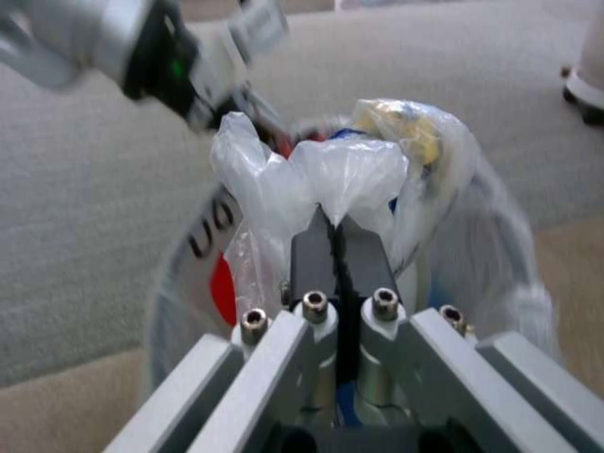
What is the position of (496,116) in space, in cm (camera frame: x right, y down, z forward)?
(76.9, -32.4, 119.1)

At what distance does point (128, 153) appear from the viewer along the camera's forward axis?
1.086m

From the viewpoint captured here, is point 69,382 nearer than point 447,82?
Yes

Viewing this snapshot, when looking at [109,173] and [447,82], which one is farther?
[447,82]

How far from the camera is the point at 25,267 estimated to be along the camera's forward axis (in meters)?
0.750

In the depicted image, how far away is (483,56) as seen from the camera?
164.0cm

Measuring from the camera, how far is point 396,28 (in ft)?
6.621

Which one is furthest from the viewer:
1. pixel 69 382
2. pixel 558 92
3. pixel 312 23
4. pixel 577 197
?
pixel 312 23

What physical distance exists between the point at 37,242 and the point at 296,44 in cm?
147.4

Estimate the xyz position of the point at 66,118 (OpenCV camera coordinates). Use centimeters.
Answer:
(-97.6, -33.3, 125.5)

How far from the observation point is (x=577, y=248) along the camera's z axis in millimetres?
725

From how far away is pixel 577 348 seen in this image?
1.851 feet

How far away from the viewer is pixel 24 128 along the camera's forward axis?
119.9cm

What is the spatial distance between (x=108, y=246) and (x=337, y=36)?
1.648 meters

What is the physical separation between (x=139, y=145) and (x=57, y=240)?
402 mm

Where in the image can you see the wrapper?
[343,166]

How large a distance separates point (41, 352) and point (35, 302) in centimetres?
12.3

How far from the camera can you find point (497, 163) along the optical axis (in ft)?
3.184
